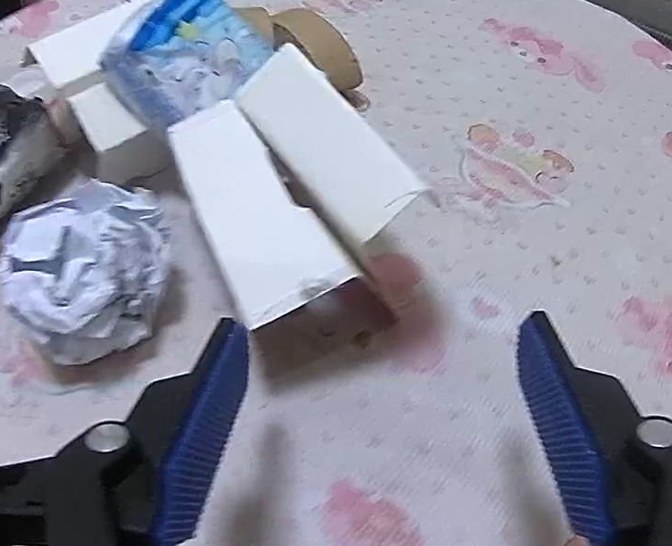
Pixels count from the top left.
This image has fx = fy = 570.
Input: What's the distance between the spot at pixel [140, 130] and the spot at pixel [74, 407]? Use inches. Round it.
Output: 4 in
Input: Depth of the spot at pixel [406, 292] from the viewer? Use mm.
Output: 186 mm
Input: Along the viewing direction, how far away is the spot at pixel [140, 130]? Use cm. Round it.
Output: 19 cm
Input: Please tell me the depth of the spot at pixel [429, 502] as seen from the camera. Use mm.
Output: 144 mm
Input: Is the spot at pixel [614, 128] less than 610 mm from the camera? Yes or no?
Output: yes
